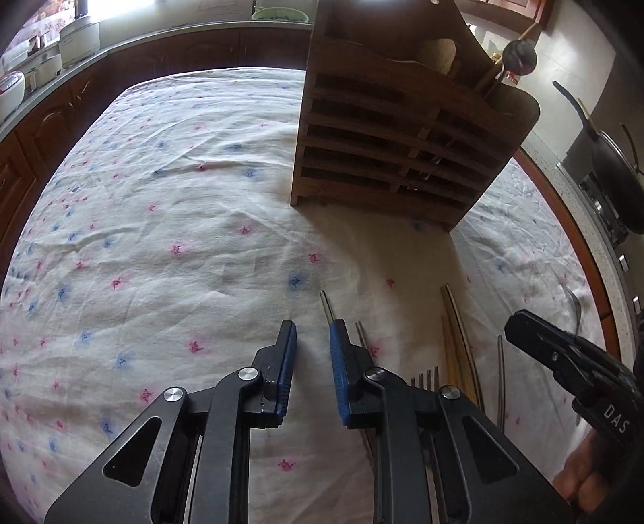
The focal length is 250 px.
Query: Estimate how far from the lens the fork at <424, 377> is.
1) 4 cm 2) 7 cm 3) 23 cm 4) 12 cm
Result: 4) 12 cm
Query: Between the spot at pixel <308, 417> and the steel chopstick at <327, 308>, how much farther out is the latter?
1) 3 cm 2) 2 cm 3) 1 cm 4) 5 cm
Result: 1) 3 cm
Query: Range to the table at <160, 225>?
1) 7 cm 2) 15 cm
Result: 2) 15 cm
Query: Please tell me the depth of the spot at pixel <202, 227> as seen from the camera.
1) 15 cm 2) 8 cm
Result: 1) 15 cm
